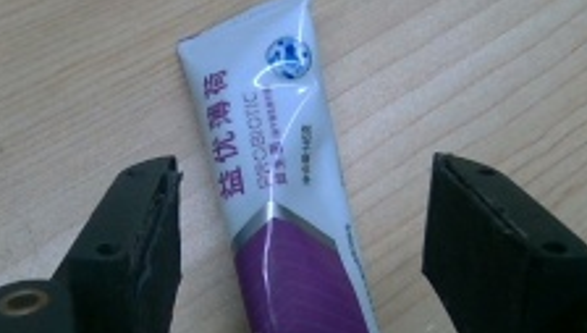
Compute the norm of the vector from point (533, 129) to the tube at (307, 287). I need it in mm. Reply in plain English. Answer: Estimated: 96 mm.
Looking at this photo, is the tube at (307, 287) or point (533, 129) farther from where the picture was taken? Reply in plain English. Answer: point (533, 129)
In three-dimensional space, how far apart are point (365, 247) and point (284, 184)? I need it in mm. Reply in plain English. Answer: I get 38 mm.
In this photo, does point (349, 305) lie less than 100 mm from the point the shot was taken from? (yes/no) Answer: No.
Could you work out the distance between point (407, 176) and point (535, 287)? I need it in mm. Reply in plain English. Answer: About 107 mm, straight-line.
Tell me the distance between the camera and point (407, 176). I need it in mm. Reply in plain English. Answer: 180 mm.
